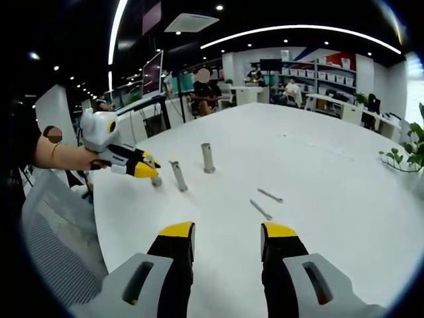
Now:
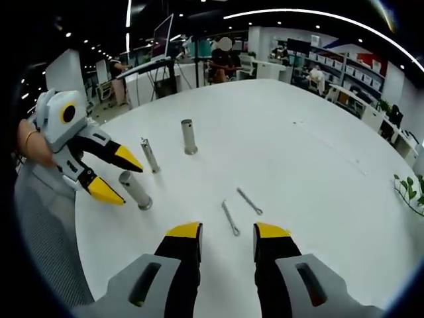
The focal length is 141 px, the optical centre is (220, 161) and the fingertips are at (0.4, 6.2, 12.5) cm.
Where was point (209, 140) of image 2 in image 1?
[221, 160]
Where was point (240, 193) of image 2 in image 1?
[261, 191]
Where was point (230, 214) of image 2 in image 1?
[259, 206]
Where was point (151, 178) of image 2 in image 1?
[181, 196]
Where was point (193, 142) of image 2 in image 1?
[211, 162]
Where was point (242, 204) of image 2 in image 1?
[265, 198]
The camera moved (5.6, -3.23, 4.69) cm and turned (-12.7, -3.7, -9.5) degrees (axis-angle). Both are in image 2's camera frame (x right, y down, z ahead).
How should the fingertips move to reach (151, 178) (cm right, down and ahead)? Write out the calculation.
Same point in image 1: (181, 196)
Lens distortion: too large to triangulate
Estimated depth ≈ 21.8 cm
Right of the camera ≈ -11.8 cm
Down from the camera ≈ 2.9 cm
From the fingertips = (right, down, depth) - fingertips = (-11.8, 2.9, 21.8) - (0.4, 6.2, 12.5) = (-12.2, -3.3, 9.3) cm
Between the fingers? no
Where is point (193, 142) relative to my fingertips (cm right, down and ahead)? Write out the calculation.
Same point in image 1: (211, 162)
Lens distortion: small
Without the rotation = (211, 162) rotated by (12.7, 3.7, 9.5) degrees = (223, 130)
Shift in x = 223 - 193 = 30 px
Pixels from centre = 223 - 220 = 3 px
Depth = (focal length · move right - pixels from centre · move ahead) / shift = (141 · 5.6 - 3 · 4.69) / 30 = (789.6 - 14.07) / 30 = 775.53 / 30 = 25.9 cm
Right of the camera = (x - centre x) · depth / focal length = (193 - 220) · 25.9 / 141 = -5.0 cm
Down from the camera = (y - centre y) · depth / focal length = (142 - 161) · 25.9 / 141 = -3.5 cm
From the fingertips = (right, down, depth) - fingertips = (-5.0, -3.5, 25.9) - (0.4, 6.2, 12.5) = (-5.4, -9.7, 13.4) cm
Between the fingers? no
